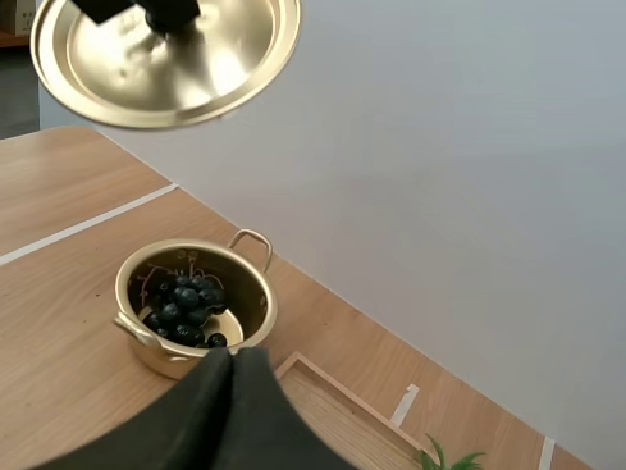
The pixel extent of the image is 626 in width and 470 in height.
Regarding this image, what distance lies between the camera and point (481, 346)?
0.601 m

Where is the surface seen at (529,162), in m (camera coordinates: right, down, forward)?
(0.214, -0.072, 0.497)

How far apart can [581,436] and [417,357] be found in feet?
0.656

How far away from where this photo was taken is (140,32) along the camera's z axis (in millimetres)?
316

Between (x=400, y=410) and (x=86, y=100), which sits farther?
(x=400, y=410)

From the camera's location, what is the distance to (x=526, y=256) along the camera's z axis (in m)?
0.534

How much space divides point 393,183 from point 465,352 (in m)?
0.227

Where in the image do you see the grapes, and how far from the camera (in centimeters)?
(182, 310), 49.6 centimeters

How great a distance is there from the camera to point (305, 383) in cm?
53.7

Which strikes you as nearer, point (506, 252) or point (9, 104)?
point (506, 252)

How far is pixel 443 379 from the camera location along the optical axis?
0.622 metres

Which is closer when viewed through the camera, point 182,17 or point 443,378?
point 182,17

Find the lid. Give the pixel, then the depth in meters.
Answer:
(167,30), 0.309 meters

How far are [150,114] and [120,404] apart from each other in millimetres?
298

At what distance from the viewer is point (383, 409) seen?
1.826ft

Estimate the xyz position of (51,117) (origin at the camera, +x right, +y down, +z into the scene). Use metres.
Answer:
(-0.465, -0.210, 0.859)

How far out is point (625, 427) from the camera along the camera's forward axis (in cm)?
54.9

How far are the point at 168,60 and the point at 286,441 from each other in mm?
292

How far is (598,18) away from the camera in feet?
1.394
